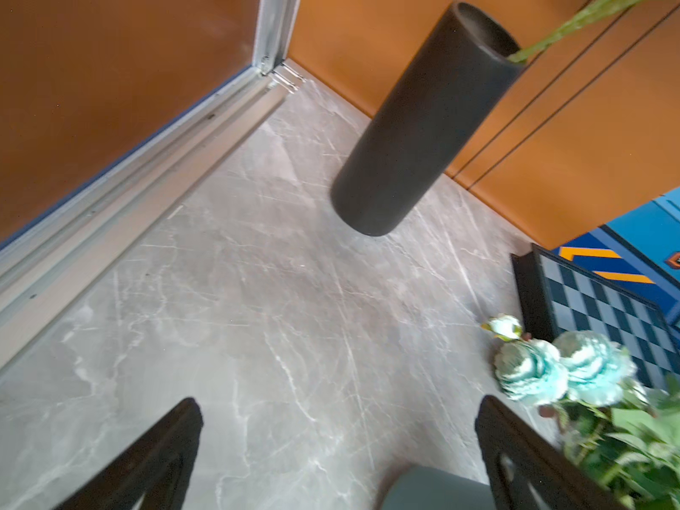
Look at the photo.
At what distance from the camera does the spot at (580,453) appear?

33.3 cm

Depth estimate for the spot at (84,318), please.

21.9 cm

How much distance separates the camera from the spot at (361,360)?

29.1 cm

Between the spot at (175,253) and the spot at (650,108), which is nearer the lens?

the spot at (175,253)

